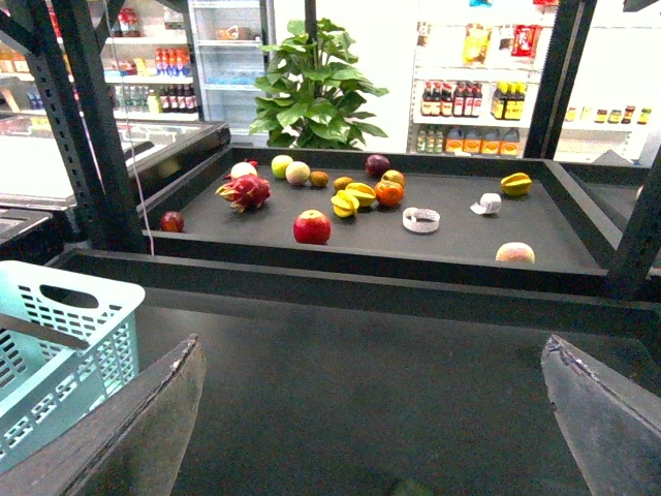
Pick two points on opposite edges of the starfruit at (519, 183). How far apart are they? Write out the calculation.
Actual size ≈ 8.7 cm
Opposite edges: (502, 189), (530, 180)
Apparent size = √((530 − 502)² + (189 − 180)²) = 29 px
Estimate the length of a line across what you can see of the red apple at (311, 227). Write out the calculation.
Actual size ≈ 9.0 cm
Opposite edges: (293, 227), (329, 227)
Apparent size = 329 − 293 = 36 px
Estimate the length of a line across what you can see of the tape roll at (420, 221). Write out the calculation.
Actual size ≈ 9.8 cm
Opposite edges: (403, 220), (439, 220)
Apparent size = 439 − 403 = 36 px
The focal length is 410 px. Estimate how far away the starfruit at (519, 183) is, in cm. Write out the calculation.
Distance from the camera = focal length × actual size ÷ apparent size = 410 × 8.7 ÷ 29 = 123.0 cm
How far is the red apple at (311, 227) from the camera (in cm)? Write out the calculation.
Distance from the camera = focal length × actual size ÷ apparent size = 410 × 9.0 ÷ 36 = 102.5 cm
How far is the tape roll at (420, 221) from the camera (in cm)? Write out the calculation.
Distance from the camera = focal length × actual size ÷ apparent size = 410 × 9.8 ÷ 36 = 111.6 cm
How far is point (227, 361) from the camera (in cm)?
70.5
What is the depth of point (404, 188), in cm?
137.1
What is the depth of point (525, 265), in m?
0.843
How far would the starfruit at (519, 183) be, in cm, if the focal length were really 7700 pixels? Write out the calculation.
Distance from the camera = focal length × actual size ÷ apparent size = 7700 × 8.7 ÷ 29 = 2310.0 cm
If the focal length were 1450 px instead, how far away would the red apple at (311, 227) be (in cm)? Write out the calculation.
Distance from the camera = focal length × actual size ÷ apparent size = 1450 × 9.0 ÷ 36 = 362.5 cm
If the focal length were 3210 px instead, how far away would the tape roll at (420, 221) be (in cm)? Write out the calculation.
Distance from the camera = focal length × actual size ÷ apparent size = 3210 × 9.8 ÷ 36 = 873.8 cm
